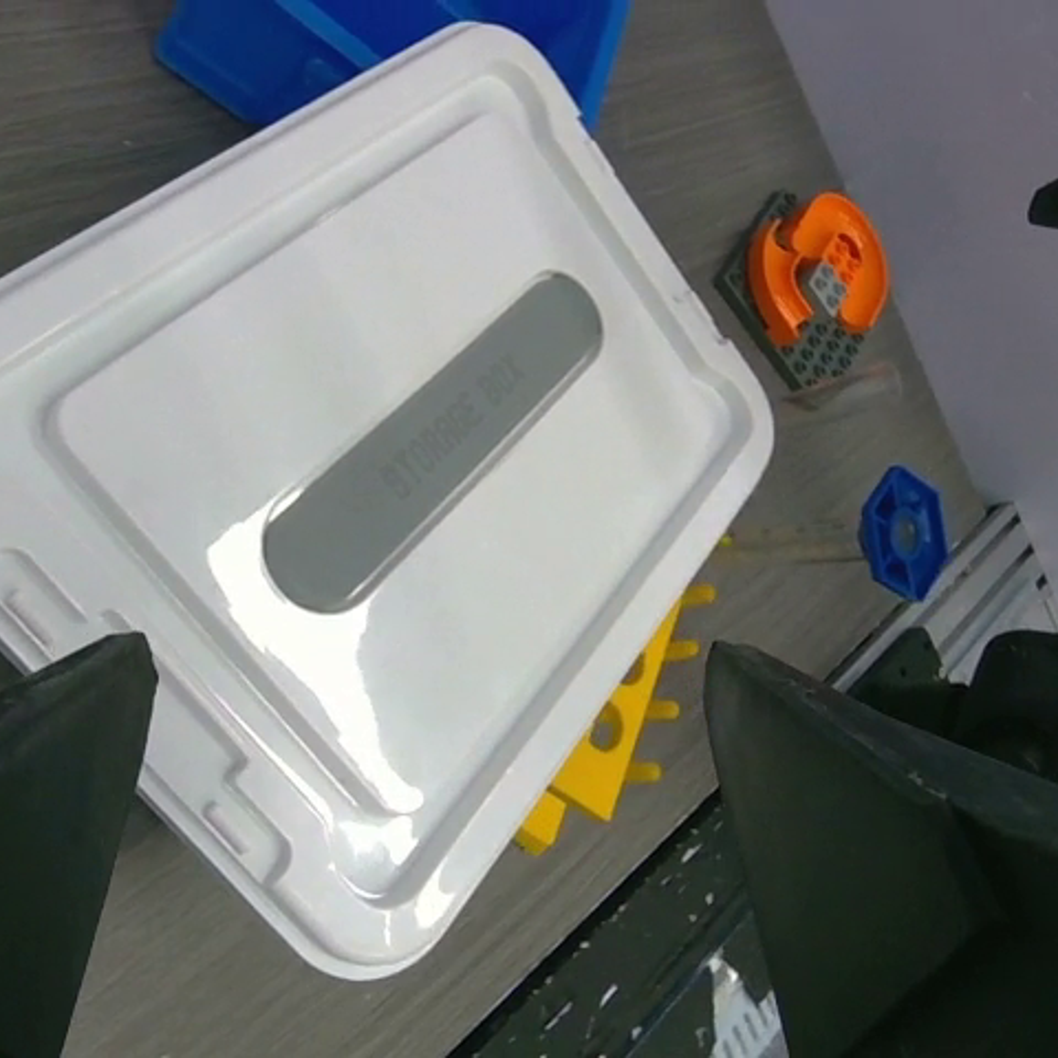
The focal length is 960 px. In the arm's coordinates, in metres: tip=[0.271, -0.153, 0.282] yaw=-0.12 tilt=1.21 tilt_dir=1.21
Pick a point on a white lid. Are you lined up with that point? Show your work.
White lid: at (340, 430)
Spot straight below the gripper: (186, 707)
Gap right in the picture ≈ 0.040 m
Gap up in the picture ≈ 0.082 m
Picture right, in the arm's axes = (cos(yaw), sin(yaw)) = (cos(-0.12), sin(-0.12)) = (0.993, -0.120)
Picture up, in the arm's axes = (-sin(yaw), cos(yaw)) = (0.120, 0.993)
Move = gap right × picture right + gap up × picture up = 0.040 × (0.993, -0.120) + 0.082 × (0.120, 0.993) = (0.050, 0.077) m
Goal = tip + move = (0.271, -0.153) + (0.050, 0.077) = (0.321, -0.076) m
Distance to move = √(0.050² + 0.077²) = 0.092 m
Lined up (within 0.02 m)? 0.092 ≥ 0.02, so no
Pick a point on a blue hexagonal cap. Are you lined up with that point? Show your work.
Blue hexagonal cap: at (904, 527)
Spot straight below the gripper: (186, 707)
Gap right in the picture ≈ 0.298 m
Gap up in the picture ≈ 0.087 m
Picture right, in the arm's axes = (cos(yaw), sin(yaw)) = (cos(-0.12), sin(-0.12)) = (0.993, -0.120)
Picture up, in the arm's axes = (-sin(yaw), cos(yaw)) = (0.120, 0.993)
Move = gap right × picture right + gap up × picture up = 0.298 × (0.993, -0.120) + 0.087 × (0.120, 0.993) = (0.306, 0.051) m
Goal = tip + move = (0.271, -0.153) + (0.306, 0.051) = (0.577, -0.102) m
Distance to move = √(0.306² + 0.051²) = 0.310 m
Lined up (within 0.02 m)? 0.310 ≥ 0.02, so no
